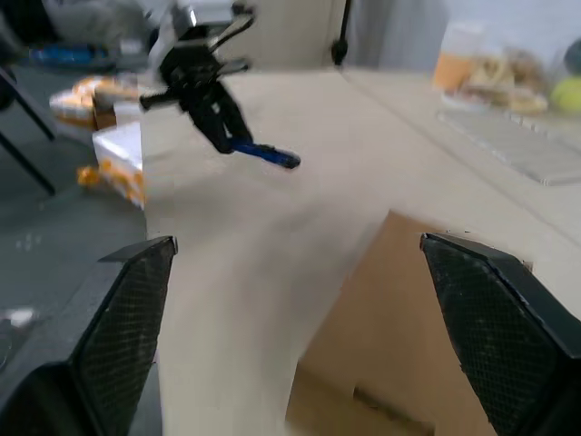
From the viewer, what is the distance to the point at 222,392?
8.26 inches

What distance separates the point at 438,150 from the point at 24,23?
18.68 inches

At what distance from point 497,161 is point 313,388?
44.8 centimetres

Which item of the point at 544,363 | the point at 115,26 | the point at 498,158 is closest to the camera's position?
the point at 544,363

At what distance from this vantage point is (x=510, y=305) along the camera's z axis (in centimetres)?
6.6

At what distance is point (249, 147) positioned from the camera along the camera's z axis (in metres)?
0.35

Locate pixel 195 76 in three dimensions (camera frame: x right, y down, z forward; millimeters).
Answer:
(-78, -123, 321)

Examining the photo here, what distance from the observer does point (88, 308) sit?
6.2 cm

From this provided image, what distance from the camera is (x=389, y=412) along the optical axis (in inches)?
5.67

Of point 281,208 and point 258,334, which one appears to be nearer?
point 258,334

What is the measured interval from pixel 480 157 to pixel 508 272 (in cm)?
48.1

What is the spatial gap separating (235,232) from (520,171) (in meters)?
0.39

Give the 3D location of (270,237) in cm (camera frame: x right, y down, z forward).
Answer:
(-1.1, 2.0, 32.2)

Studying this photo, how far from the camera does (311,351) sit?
169mm

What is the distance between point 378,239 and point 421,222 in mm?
42

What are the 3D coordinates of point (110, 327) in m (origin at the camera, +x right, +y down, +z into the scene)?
(-0.031, 0.020, 0.063)

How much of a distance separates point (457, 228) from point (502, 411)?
0.31 metres

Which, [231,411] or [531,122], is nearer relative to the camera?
[231,411]

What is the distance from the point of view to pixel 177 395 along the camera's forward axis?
0.678ft

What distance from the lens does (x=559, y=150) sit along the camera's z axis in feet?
1.73

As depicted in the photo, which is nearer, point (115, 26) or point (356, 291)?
point (356, 291)

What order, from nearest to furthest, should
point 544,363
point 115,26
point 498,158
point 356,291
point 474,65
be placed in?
1. point 544,363
2. point 356,291
3. point 115,26
4. point 498,158
5. point 474,65

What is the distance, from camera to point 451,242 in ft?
0.29
